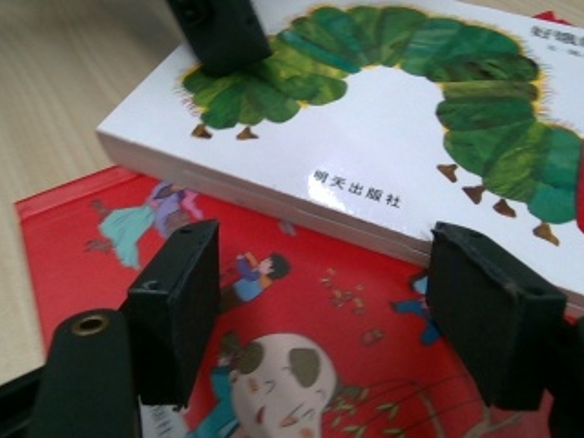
Question: Is distance camera to the spot at pixel [406, 252] smaller than 0.2 m?
Answer: yes

Question: What's the z-distance of the spot at pixel [139, 329] from the camera? Give it in meters.
Answer: 0.060

Question: Find which of the spot at pixel [212, 411] and the spot at pixel [163, 84] lies farther from the camera.
Answer: spot at pixel [163, 84]

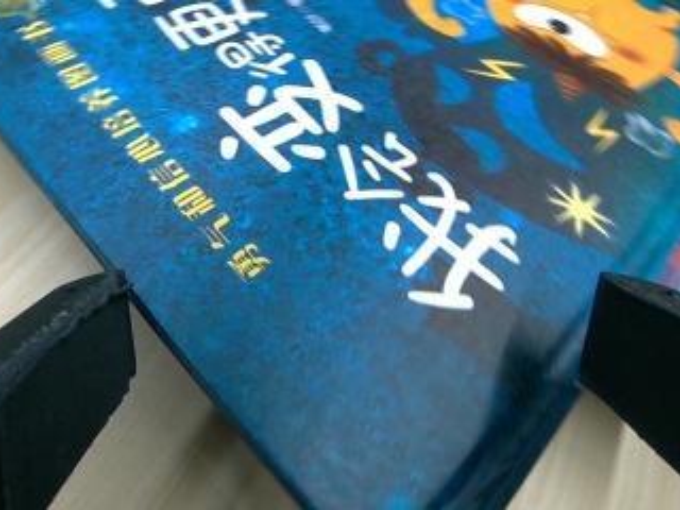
Question: Is distance camera to the spot at pixel [491, 430] smaller than 0.2 m?
Answer: yes

Question: What's the z-distance of the spot at pixel [192, 417] from the camera? Give it in meters.
Answer: 0.123

Question: Find which of the spot at pixel [538, 277] and the spot at pixel [362, 406] lies farther from the camera.
Answer: spot at pixel [538, 277]

